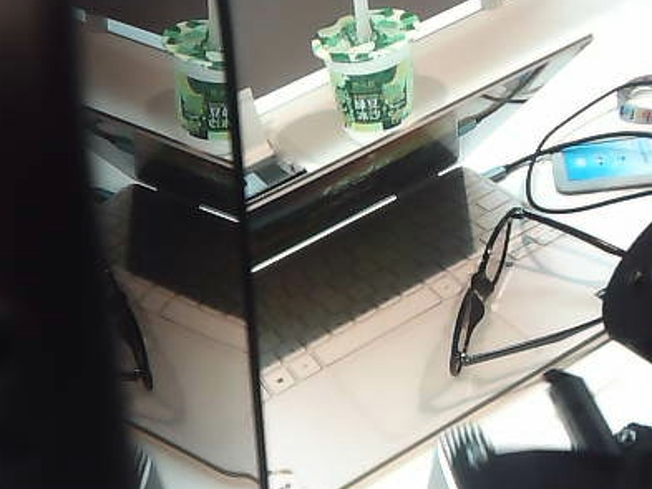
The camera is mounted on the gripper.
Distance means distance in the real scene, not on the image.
1. How far apart, point to point, are pixel (407, 352) and pixel (272, 426)?
4.0 in
2. Depth of pixel (433, 317) from the viewer?
20.0 in
3. Give me the range from the camera to pixel (581, 337).
18.7 in
4. Give me the range from the camera to pixel (536, 382).
18.1 in
5. Range to pixel (335, 367)?
19.3 in
6. How far is pixel (407, 352) from me, looking through this camera?
19.2 in
7. what depth is pixel (379, 357) at
19.3 in
